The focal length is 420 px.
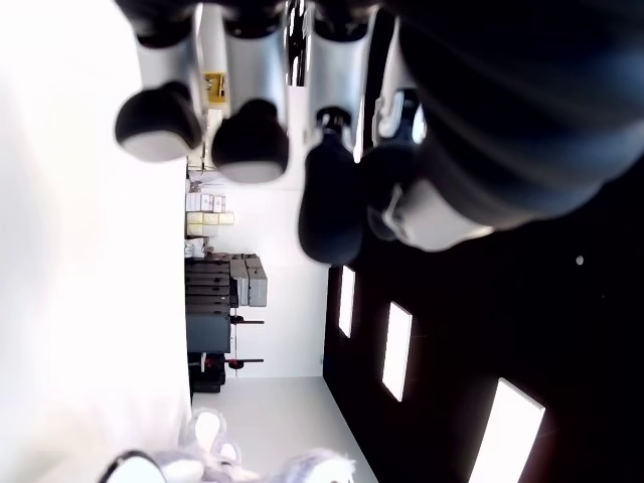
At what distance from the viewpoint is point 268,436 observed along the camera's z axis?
2926mm

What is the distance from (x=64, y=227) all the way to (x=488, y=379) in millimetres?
2119

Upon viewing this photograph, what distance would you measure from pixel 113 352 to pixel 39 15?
0.147 m

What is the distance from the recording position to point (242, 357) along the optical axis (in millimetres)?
3248

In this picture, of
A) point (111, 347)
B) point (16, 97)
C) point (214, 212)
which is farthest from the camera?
point (214, 212)

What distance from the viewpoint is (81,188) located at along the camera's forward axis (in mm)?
132

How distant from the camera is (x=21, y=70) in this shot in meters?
0.075

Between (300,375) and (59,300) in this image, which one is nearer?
(59,300)

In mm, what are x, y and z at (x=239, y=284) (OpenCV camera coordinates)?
(-527, 269, 2752)

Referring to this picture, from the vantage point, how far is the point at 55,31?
0.292 ft

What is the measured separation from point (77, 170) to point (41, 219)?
0.107ft

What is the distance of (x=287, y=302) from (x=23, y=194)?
325.7cm

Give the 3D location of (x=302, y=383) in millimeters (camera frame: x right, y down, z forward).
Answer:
(-148, 1180, 3408)

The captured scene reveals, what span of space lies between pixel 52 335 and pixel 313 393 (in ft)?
11.328

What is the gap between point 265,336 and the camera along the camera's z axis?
3.289 meters

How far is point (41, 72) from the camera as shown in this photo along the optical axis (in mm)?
87

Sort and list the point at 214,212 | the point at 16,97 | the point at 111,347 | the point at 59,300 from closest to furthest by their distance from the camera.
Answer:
the point at 16,97
the point at 59,300
the point at 111,347
the point at 214,212

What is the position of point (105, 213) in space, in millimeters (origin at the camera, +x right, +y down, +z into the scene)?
(-92, -13, 162)

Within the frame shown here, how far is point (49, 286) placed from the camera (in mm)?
105

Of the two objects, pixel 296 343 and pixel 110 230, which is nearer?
pixel 110 230

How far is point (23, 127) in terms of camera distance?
8.3cm

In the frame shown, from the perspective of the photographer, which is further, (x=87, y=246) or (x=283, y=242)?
(x=283, y=242)

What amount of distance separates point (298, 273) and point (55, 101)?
322.0 centimetres
